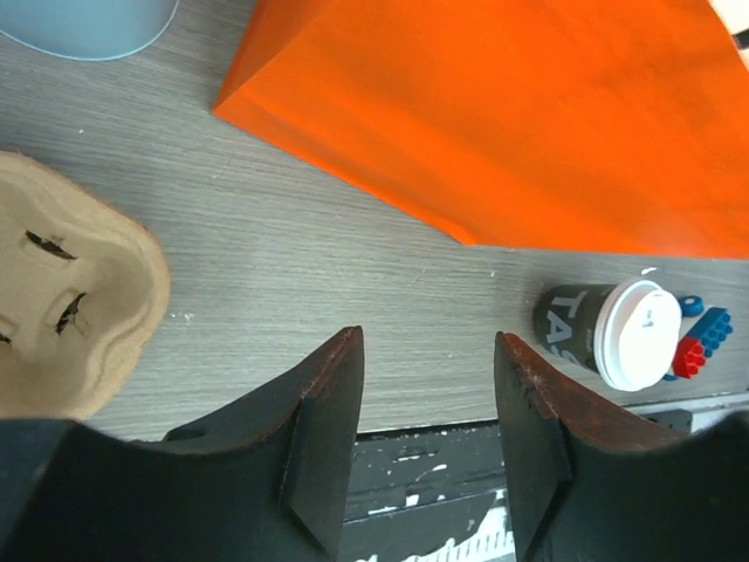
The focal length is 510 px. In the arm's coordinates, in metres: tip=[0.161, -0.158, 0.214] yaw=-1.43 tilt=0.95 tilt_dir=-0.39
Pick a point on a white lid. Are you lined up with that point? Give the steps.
White lid: at (640, 316)
Where the gripper would land if lowered straight down: (239, 288)
Offset right in the image ≈ 0.265 m
Offset up in the image ≈ -0.030 m
Image right, in the arm's axes = (cos(yaw), sin(yaw)) = (cos(-1.43), sin(-1.43)) = (0.140, -0.990)
Image up, in the arm's axes = (-sin(yaw), cos(yaw)) = (0.990, 0.140)
Move = offset right × image right + offset up × image up = 0.265 × (0.140, -0.990) + (-0.030) × (0.990, 0.140) = (0.007, -0.267) m
Goal = tip + move = (0.161, -0.158) + (0.007, -0.267) = (0.168, -0.425) m
Distance to move = √(0.007² + (-0.267)²) = 0.267 m
Lined up (within 0.02 m)? 0.267 ≥ 0.02, so no
